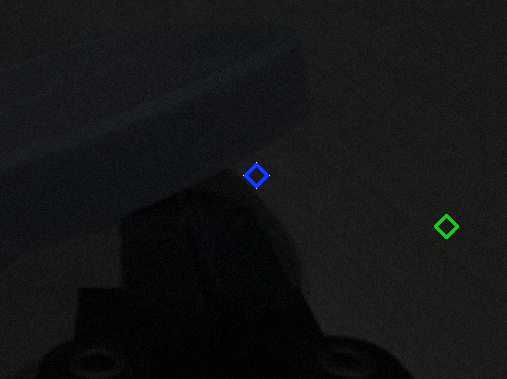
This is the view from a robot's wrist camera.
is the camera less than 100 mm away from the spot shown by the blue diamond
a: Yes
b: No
b
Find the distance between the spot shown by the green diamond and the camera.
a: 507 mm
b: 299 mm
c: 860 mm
b
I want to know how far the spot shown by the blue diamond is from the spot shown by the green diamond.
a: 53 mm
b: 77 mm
b
